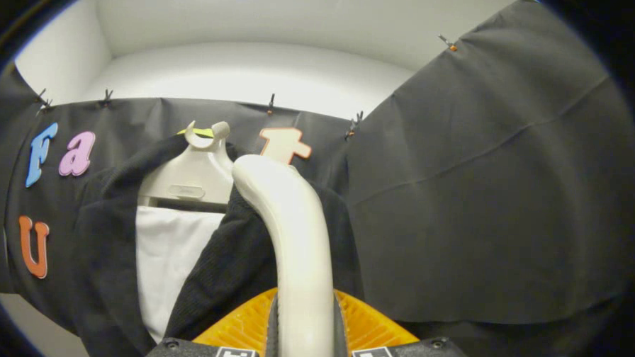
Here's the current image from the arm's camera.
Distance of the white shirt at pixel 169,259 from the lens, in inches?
roughly 7.3 inches

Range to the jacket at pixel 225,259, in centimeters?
roughly 18.8 centimeters

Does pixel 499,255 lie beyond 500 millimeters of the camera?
nope

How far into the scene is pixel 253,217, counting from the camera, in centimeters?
roughly 22.3 centimeters

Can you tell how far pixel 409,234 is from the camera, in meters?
roughly 0.482 meters

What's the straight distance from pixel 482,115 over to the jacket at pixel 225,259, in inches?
roughly 19.8 inches

